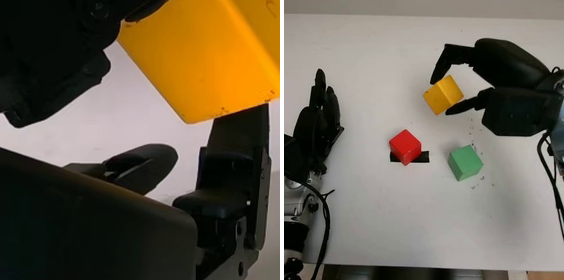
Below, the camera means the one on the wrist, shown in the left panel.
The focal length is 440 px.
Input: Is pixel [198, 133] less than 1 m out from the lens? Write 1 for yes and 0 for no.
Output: 1
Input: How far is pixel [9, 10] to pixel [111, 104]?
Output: Straight line: 35.0 cm.
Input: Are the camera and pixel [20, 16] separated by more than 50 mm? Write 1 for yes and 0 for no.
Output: 1
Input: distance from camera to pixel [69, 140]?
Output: The camera is 46.6 cm from pixel [69, 140].
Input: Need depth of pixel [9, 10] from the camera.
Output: Roughly 7.9 cm.
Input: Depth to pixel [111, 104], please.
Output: Pixel [111, 104] sits about 42.9 cm away.
